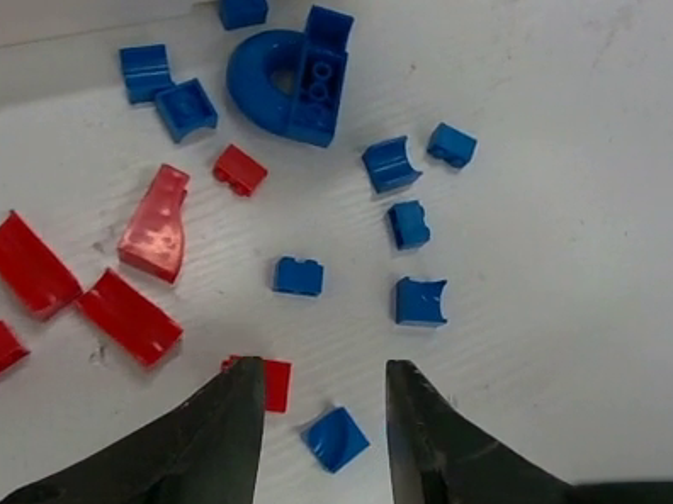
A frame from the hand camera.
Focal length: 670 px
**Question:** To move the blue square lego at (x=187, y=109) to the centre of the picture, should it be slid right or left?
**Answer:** right

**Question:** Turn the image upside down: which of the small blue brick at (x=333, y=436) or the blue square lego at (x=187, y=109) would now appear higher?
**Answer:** the small blue brick

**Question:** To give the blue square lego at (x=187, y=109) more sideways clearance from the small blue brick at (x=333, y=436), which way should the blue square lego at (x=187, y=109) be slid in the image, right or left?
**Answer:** left

